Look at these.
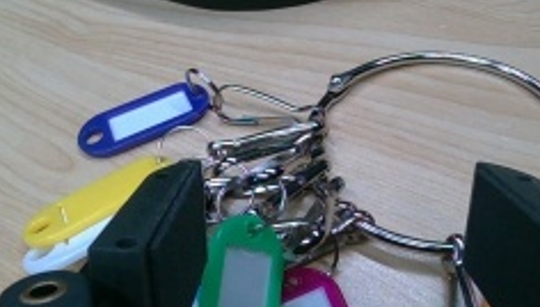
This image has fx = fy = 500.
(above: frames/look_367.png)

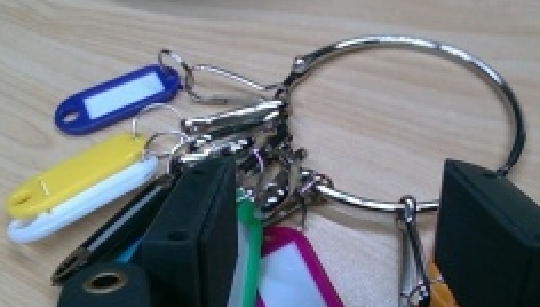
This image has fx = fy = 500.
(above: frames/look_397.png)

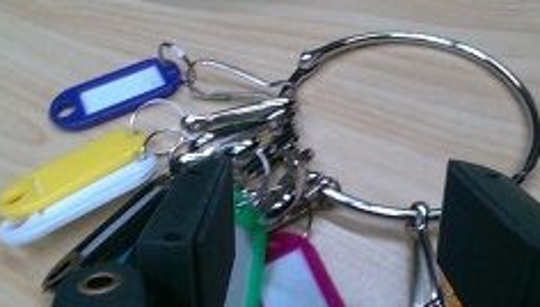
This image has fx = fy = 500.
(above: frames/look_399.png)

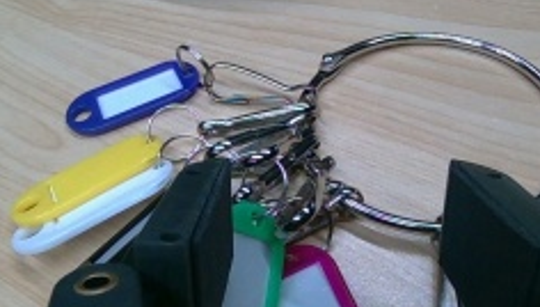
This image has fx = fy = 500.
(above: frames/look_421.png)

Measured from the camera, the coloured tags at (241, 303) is 4.5 inches away.
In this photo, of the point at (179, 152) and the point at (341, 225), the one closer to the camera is the point at (341, 225).
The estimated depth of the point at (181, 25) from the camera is 8.1 inches.
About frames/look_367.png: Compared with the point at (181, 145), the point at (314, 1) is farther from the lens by 2.0 inches.
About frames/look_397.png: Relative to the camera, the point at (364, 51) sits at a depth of 7.9 inches.
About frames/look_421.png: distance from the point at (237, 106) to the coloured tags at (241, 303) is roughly 3.0 inches
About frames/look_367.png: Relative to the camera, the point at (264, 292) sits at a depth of 4.5 inches.
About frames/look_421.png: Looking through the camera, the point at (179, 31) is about 8.0 inches away.
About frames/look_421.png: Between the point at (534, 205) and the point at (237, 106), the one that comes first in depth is the point at (534, 205).
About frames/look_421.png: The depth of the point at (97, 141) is 6.6 inches.
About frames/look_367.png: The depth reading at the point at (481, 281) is 3.6 inches.
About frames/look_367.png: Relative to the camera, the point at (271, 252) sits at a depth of 4.7 inches.
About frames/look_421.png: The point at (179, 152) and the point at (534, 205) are 4.3 inches apart.
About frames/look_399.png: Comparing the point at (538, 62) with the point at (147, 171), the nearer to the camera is the point at (147, 171).
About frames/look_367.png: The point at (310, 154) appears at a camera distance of 5.9 inches.
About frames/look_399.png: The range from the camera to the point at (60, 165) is 6.2 inches.
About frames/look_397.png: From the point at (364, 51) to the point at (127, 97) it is 3.7 inches.
